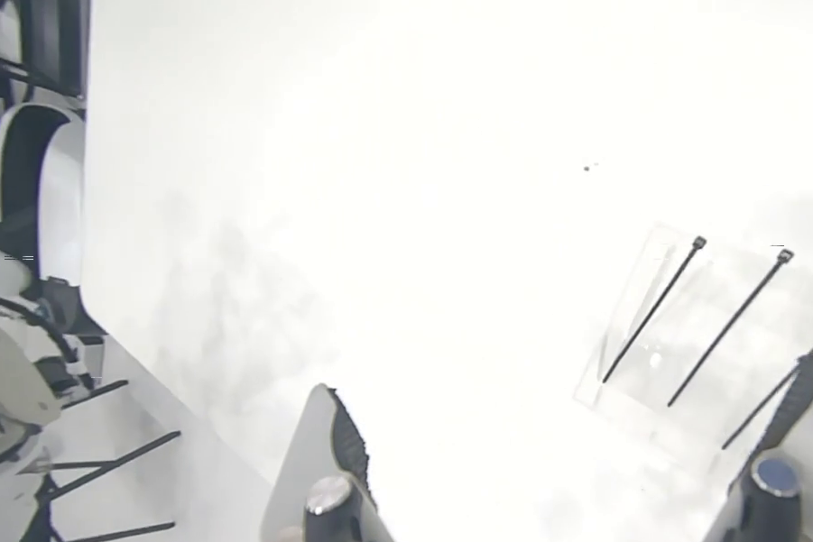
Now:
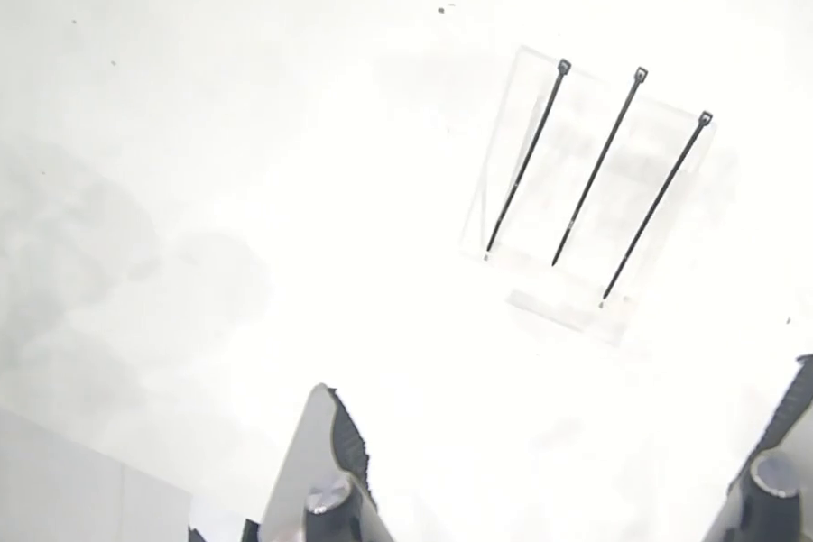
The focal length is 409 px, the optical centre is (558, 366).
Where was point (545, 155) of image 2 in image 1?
[673, 300]
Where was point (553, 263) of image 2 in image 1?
[670, 403]
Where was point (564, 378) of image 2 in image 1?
[670, 521]
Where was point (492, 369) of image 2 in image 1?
[596, 495]
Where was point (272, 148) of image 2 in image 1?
[431, 275]
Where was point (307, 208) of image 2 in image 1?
[450, 325]
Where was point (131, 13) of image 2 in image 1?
[350, 173]
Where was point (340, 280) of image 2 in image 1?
[468, 389]
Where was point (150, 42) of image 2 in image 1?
[360, 193]
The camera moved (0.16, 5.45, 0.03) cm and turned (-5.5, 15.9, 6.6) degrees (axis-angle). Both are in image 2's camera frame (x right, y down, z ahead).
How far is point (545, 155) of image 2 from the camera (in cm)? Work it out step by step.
Same point in image 1: (673, 300)
Lens distortion: small
With the camera's turn undone = (673, 300) rotated by (5.5, -15.9, -6.6) degrees = (548, 256)
Disparity in y = 256 − 155 = 101 px
Pixels from centre = 256 − 366 = -110 px
Depth = (focal length × move down − pixels from centre × move ahead) / disparity = (409 × 5.45 − (-110) × 0.03) / 101 = (2229.05 − (-3.3)) / 101 = 2232.35 / 101 = 22.1 cm
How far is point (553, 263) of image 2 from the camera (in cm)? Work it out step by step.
Same point in image 1: (670, 403)
Lens distortion: small
With the camera's turn undone = (670, 403) rotated by (5.5, -15.9, -6.6) degrees = (555, 357)
Disparity in y = 357 − 263 = 94 px
Pixels from centre = 357 − 366 = -9 px
Depth = (focal length × move down − pixels from centre × move ahead) / disparity = (409 × 5.45 − (-9) × 0.03) / 94 = (2229.05 − (-0.27)) / 94 = 2229.32 / 94 = 23.7 cm
